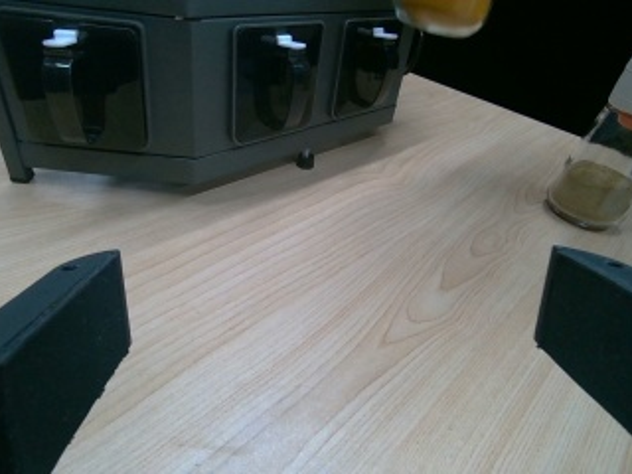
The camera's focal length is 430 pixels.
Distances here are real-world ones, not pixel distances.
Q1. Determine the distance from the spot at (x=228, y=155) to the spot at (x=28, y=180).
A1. My estimate is 18.2 cm.

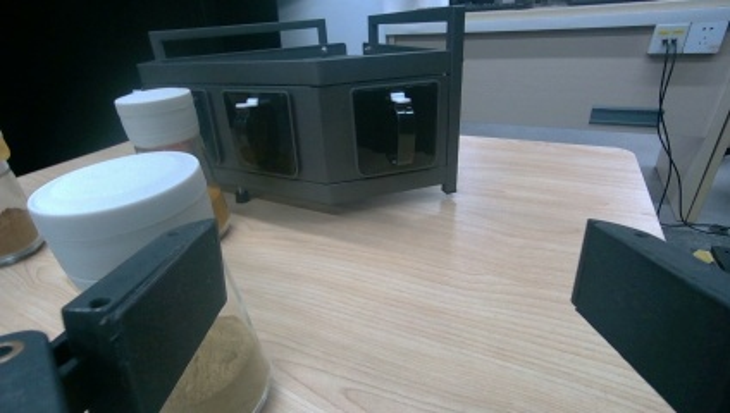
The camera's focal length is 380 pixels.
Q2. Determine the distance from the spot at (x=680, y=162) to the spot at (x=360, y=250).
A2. My estimate is 155.1 cm.

